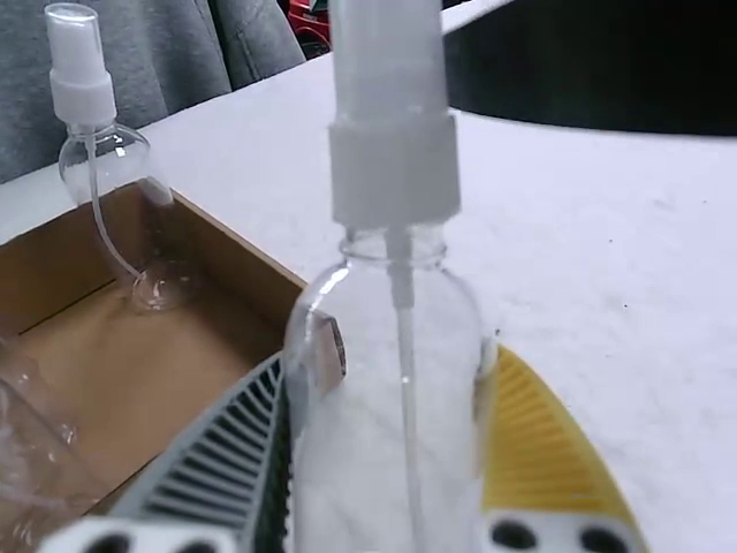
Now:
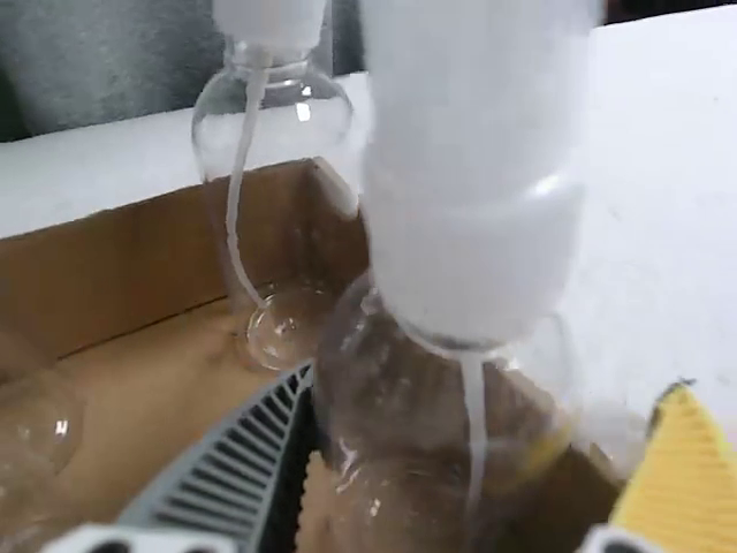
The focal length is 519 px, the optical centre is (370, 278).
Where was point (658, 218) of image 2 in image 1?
hidden
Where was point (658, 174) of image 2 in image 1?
hidden
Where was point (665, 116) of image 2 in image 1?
hidden
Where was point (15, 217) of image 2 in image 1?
out of view
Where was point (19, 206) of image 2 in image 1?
out of view
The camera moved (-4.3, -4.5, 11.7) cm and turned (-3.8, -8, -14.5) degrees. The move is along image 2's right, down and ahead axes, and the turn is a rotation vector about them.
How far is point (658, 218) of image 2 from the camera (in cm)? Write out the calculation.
Match in image 1: hidden, so can't triangulate
Depth ≈ 25.3 cm
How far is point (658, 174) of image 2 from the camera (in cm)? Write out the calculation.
Match in image 1: hidden, so can't triangulate
Depth ≈ 28.0 cm
